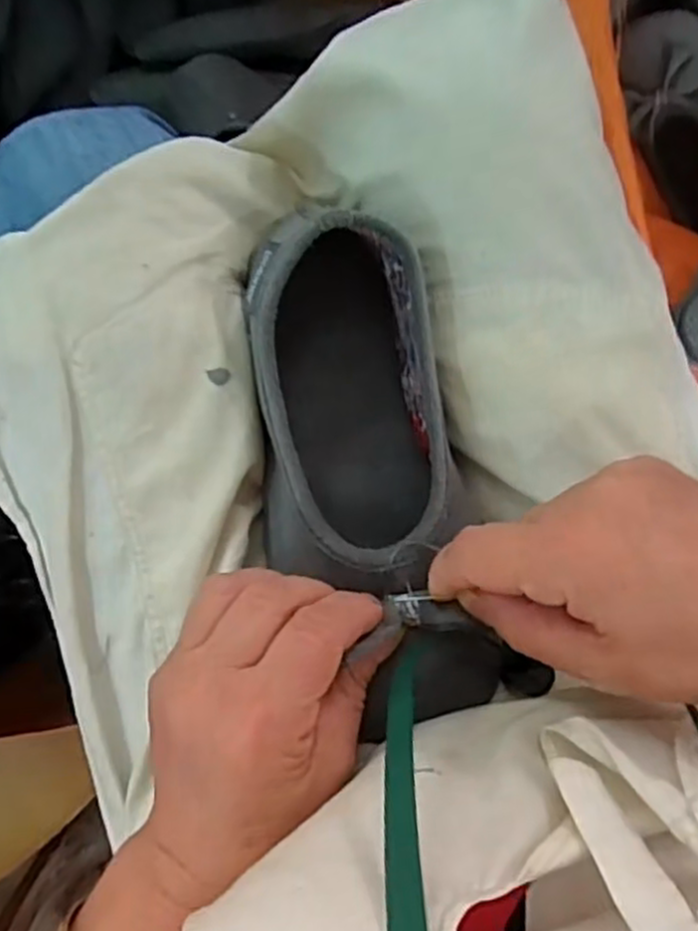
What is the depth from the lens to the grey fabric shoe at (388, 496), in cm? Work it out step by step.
Edge pixels: (311, 211), (417, 721)
Physical size parallel to the image plane: about 22.3 cm
Apparent size = sqrt((417 - 311)^2 + (721 - 211)^2) = 521 px
Focal length: about 750 px
Distance from the camera = focal length * physical size / apparent size = 750 * 22.3 / 521 = 32.1 cm
